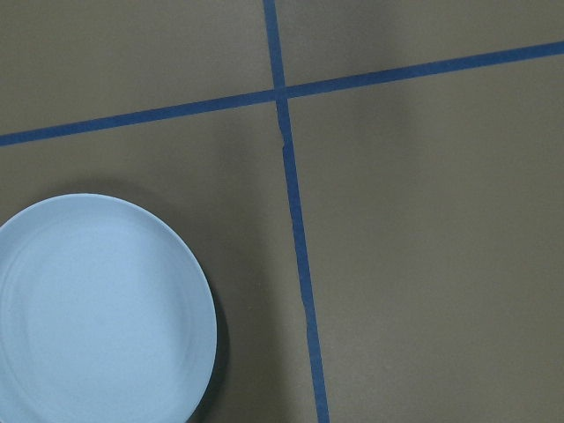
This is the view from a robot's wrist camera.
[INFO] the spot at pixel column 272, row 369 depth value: 0.358 metres
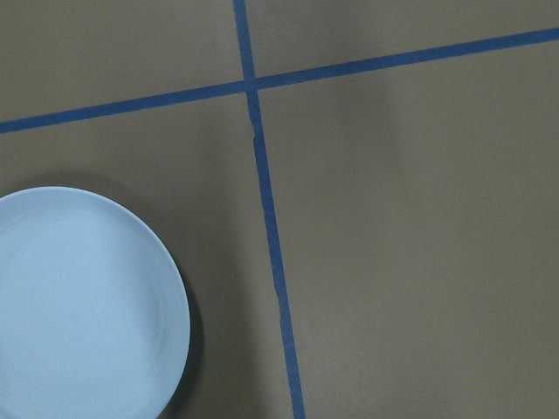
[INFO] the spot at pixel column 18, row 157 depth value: 0.363 metres
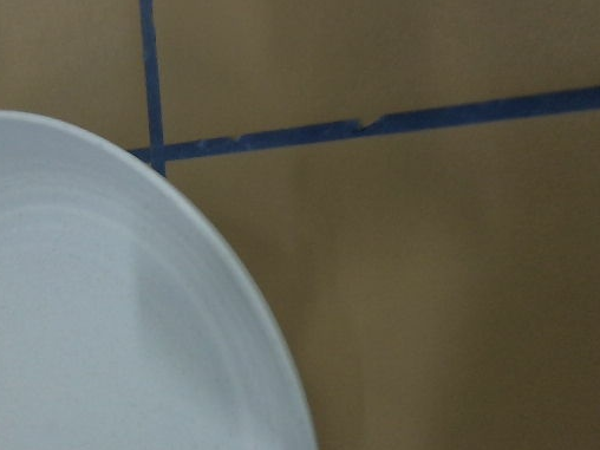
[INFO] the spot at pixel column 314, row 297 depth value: 0.295 metres
